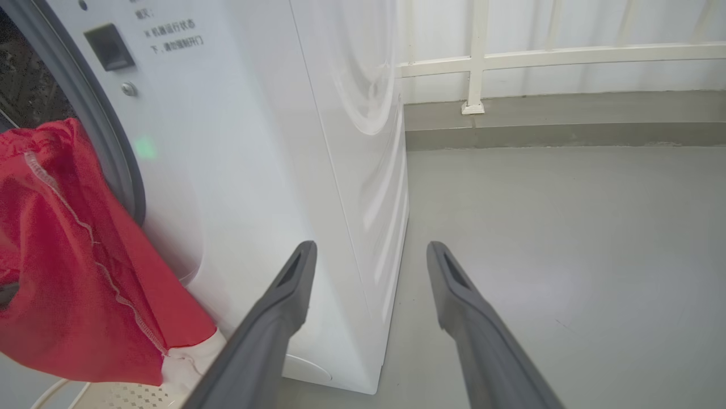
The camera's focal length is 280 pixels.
Please tell me the depth of the spot at pixel [376, 294] as seen from the camera. (Unit: inches)

15.3

Please tell me the depth of the spot at pixel [264, 94] as seen from the camera. (Unit: inches)

5.3

Please tell me the depth of the spot at pixel [537, 305] as seen from the camera. (Unit: inches)

20.3

